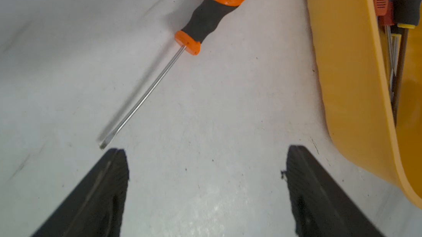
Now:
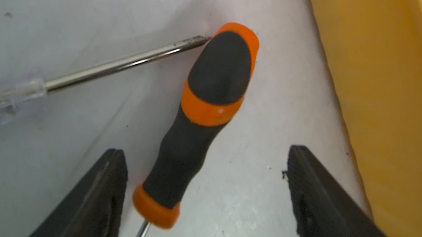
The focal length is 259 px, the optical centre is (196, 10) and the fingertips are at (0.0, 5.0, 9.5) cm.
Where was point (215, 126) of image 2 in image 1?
[227, 5]
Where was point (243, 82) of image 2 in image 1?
out of view
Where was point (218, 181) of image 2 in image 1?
[222, 53]
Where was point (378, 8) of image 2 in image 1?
out of view
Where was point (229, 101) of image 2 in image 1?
out of view
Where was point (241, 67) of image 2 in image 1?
out of view
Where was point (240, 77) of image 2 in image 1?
out of view
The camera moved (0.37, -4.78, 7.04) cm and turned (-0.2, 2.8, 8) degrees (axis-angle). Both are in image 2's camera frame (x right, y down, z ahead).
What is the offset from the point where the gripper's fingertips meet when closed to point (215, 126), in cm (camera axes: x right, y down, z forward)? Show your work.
In image 1: (227, 5)
Lens distortion: small
With the camera's turn undone = (227, 5) rotated by (0.2, -2.8, -8) degrees = (213, 1)
Shift in y = 1 − 126 = -125 px
Pixels from centre = 1 − 10 = -9 px
Depth = (focal length × move down − pixels from centre × move ahead) / shift = (259 × (-4.78) − (-9) × 7.04) / (-125) = (-1238.02 − (-63.36)) / (-125) = -1174.66 / (-125) = 9.4 cm
Right of the camera ≈ 0.7 cm
Down from the camera ≈ 4.0 cm
From the fingertips = (right, down, depth) − fingertips = (0.7, 4.0, 9.4) − (0.0, 5.0, 9.5) = (0.7, -1.0, -0.1) cm
Is that point where the fingertips would close? yes
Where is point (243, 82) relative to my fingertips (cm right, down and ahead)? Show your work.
In image 1: out of view, so can't triangulate
Estimated depth ≈ 10.5 cm
Right of the camera ≈ 1.9 cm
Down from the camera ≈ 2.7 cm
From the fingertips = (right, down, depth) − fingertips = (1.9, 2.7, 10.5) − (0.0, 5.0, 9.5) = (1.9, -2.3, 1.0) cm
Is that point where the fingertips would close? no
